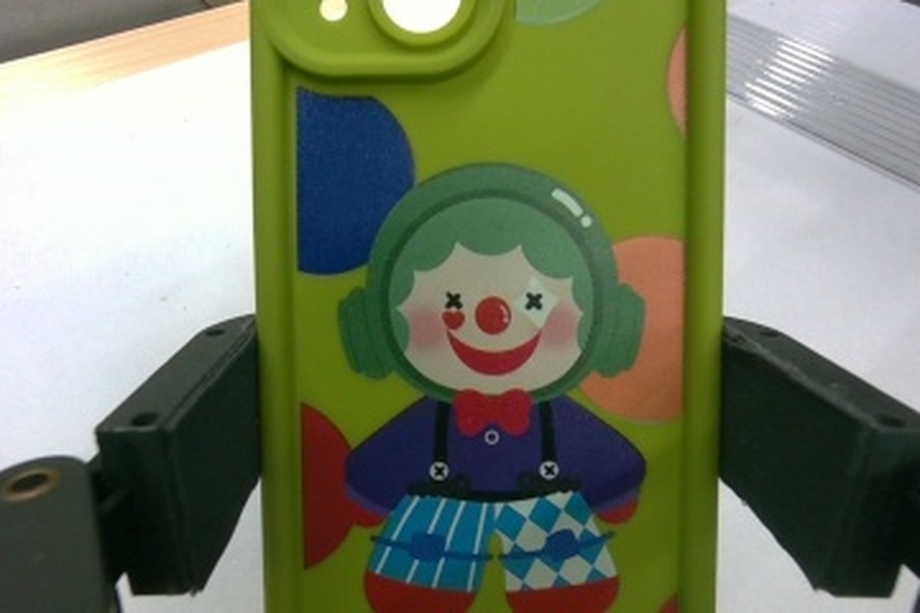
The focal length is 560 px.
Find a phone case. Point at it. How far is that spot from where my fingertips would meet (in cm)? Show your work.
Where the fingertips would meet: pixel (484, 343), depth ≈ 11.4 cm
Phone case: pixel (491, 131), depth ≈ 7.9 cm
Ahead = object depth − fingertip depth = 7.9 − 11.4 = -3.5 cm
Right of the fingertips ≈ -0.2 cm
Down from the fingertips ≈ -3.2 cm
Total distance = √(ahead² + right² + down²) = √((-3.5)² + (-0.2)² + (-3.2)²) = 4.7 cm
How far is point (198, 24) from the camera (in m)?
0.377
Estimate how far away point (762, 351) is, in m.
0.077
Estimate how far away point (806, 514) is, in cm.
6.7
